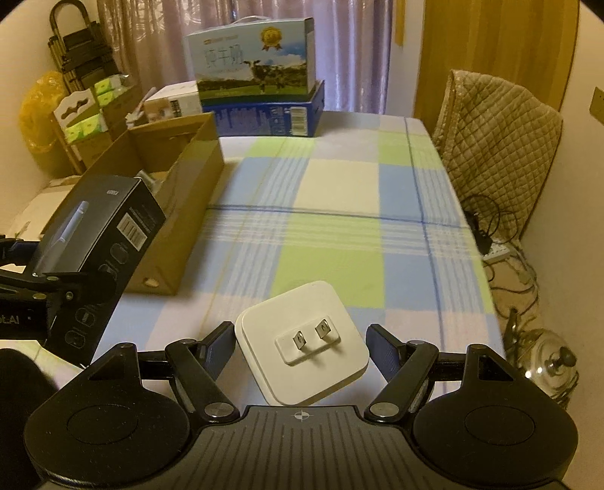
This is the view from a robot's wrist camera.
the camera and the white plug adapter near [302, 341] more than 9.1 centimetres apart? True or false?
True

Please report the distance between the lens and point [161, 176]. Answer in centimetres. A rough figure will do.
I'd say 56 centimetres.

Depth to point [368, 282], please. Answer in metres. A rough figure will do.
Somewhere near 0.37 metres.

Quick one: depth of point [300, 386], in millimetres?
Maybe 114 millimetres.

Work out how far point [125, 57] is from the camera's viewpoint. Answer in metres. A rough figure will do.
About 1.30 metres.

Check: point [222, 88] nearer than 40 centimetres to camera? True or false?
False

